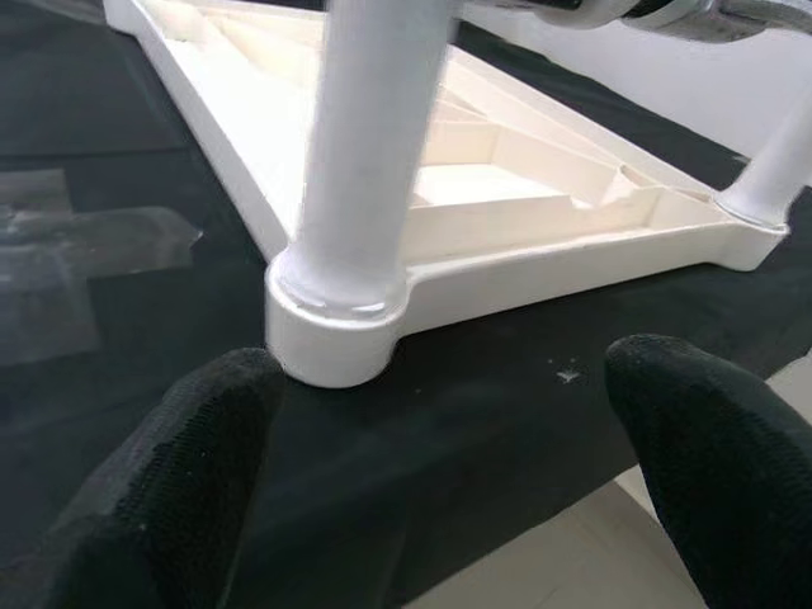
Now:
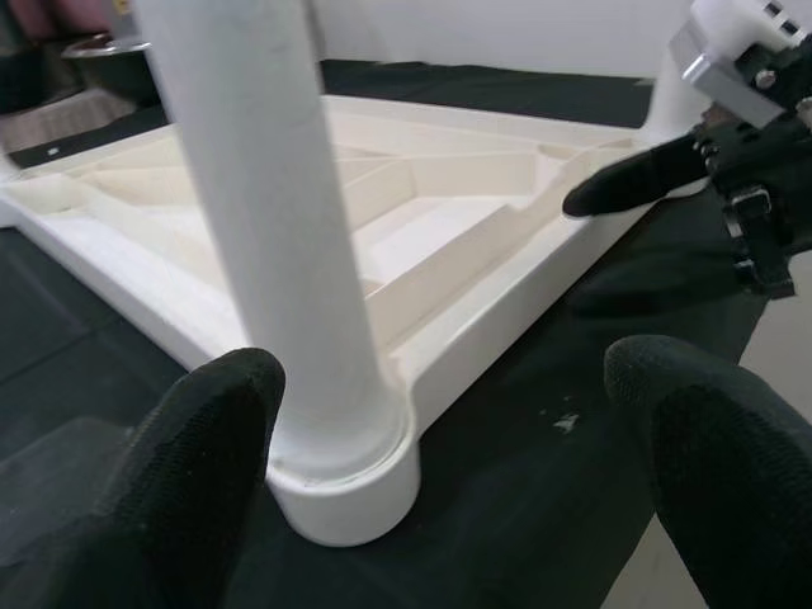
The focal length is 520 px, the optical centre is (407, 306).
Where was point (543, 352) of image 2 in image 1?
[569, 320]
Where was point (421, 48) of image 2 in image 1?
[551, 42]
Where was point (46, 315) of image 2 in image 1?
[150, 118]
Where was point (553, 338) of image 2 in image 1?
[581, 314]
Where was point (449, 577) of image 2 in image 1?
[433, 440]
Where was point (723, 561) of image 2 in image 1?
on the gripper
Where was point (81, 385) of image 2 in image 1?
[168, 183]
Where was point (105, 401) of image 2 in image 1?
[185, 204]
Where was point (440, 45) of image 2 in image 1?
[570, 46]
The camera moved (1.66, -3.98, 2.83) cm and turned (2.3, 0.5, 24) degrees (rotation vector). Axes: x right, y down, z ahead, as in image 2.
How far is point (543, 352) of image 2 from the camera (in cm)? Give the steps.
In image 1: (569, 320)
Lens distortion: small
With the camera's turn undone = (569, 320) rotated by (-2.3, -0.5, -24) degrees = (560, 274)
Shift in y = 274 - 352 = -78 px
Pixels from centre = 274 - 306 = -32 px
Depth = (focal length · move down - pixels from centre · move ahead) / shift = (520 · (-3.98) - (-32) · 2.83) / (-78) = (-2069.6 - (-90.56)) / (-78) = -1979.04 / (-78) = 25.4 cm
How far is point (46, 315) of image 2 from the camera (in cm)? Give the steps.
In image 1: (150, 118)
Lens distortion: small
With the camera's turn undone = (150, 118) rotated by (-2.3, -0.5, -24) degrees = (97, 260)
Shift in y = 260 - 315 = -55 px
Pixels from centre = 260 - 306 = -46 px
Depth = (focal length · move down - pixels from centre · move ahead) / shift = (520 · (-3.98) - (-46) · 2.83) / (-55) = (-2069.6 - (-130.18)) / (-55) = -1939.42 / (-55) = 35.3 cm
